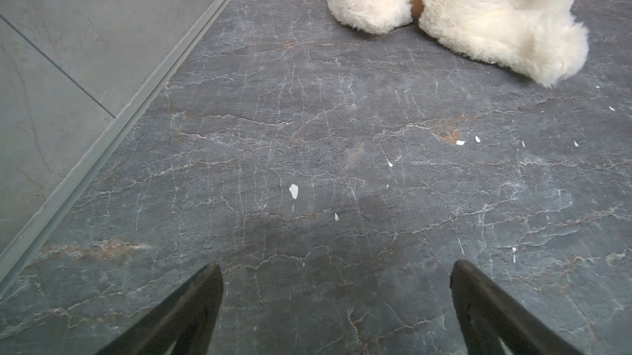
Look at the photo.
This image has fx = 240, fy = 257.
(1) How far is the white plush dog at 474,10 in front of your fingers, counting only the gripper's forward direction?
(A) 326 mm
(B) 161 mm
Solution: B
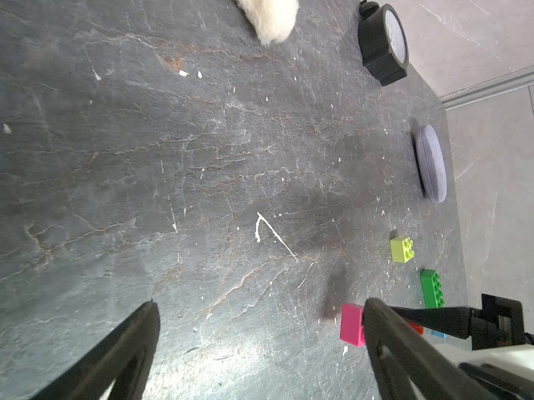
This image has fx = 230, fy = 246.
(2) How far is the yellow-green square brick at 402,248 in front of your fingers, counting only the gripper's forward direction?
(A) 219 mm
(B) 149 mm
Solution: A
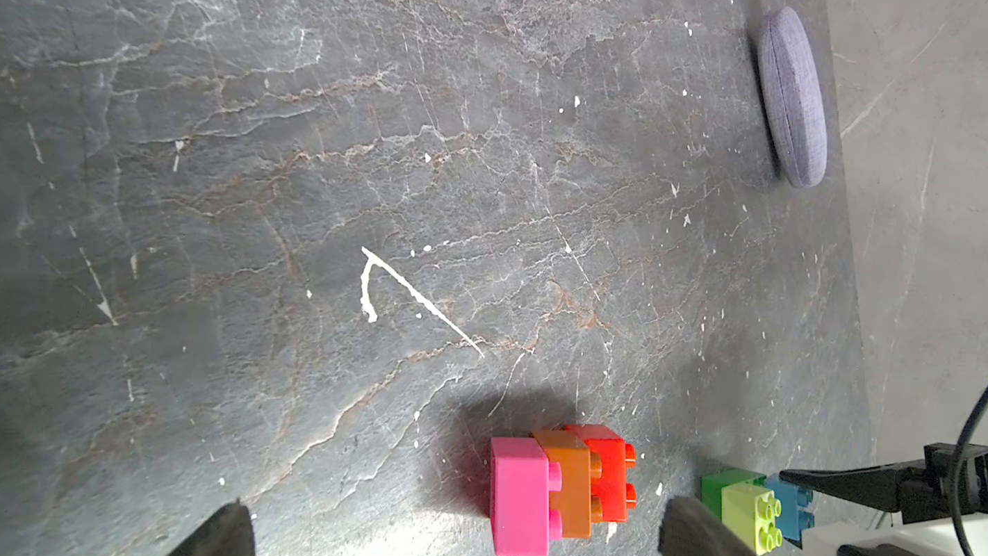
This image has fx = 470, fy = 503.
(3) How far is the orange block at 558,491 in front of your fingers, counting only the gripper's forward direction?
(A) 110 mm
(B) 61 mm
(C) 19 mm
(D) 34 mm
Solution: B
